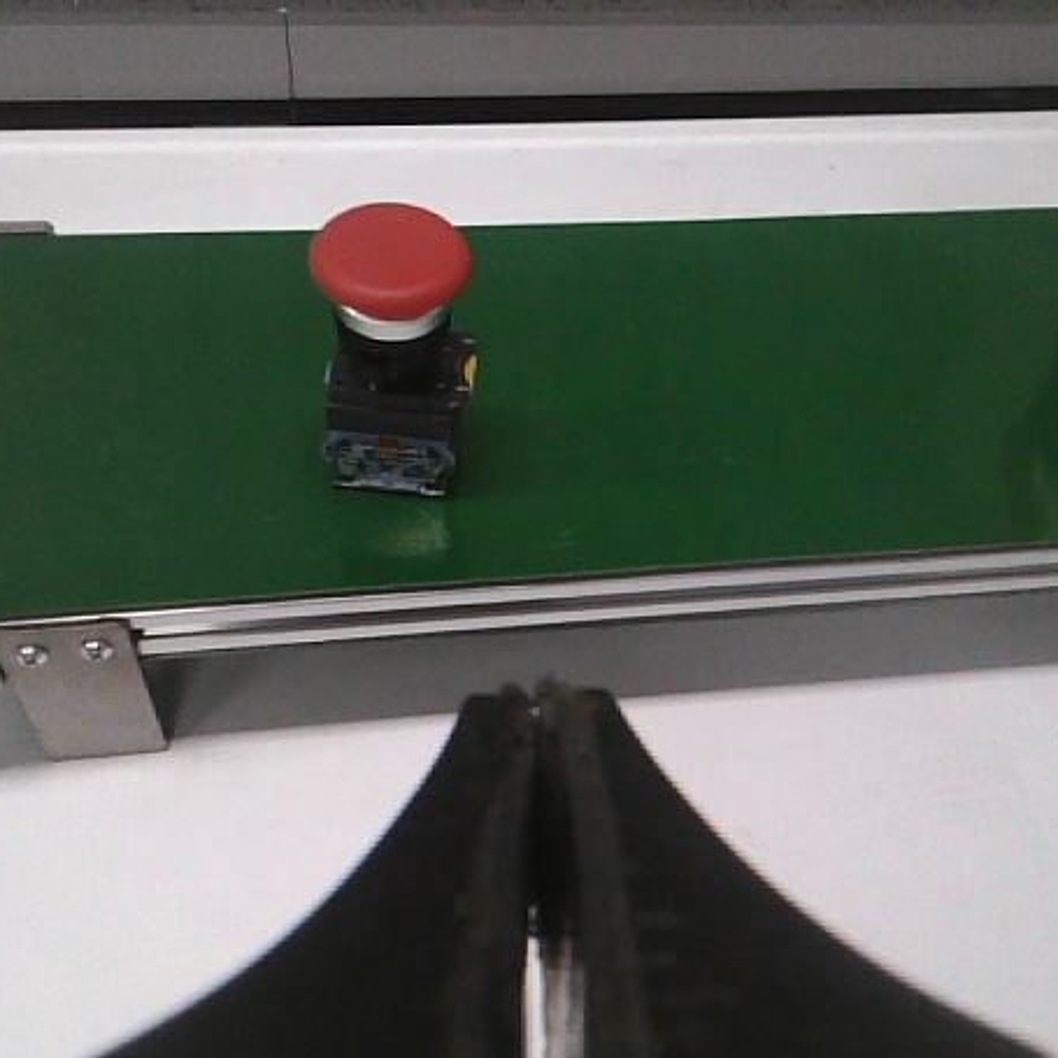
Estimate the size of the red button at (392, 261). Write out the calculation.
Physical span ~ 3.7 cm
Endpoints: (310, 261), (470, 261)
Span in pixels = 470 - 310 = 160 px
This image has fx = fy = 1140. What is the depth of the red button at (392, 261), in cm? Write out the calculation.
Distance = focal length * physical span / span in pixels = 1140 * 3.7 / 160 = 26.4 cm
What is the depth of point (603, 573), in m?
0.31
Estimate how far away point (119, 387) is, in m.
0.34
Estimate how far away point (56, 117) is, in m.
0.53
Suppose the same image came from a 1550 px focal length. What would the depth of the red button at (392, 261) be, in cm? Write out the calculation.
Distance = focal length * physical span / span in pixels = 1550 * 3.7 / 160 = 35.8 cm
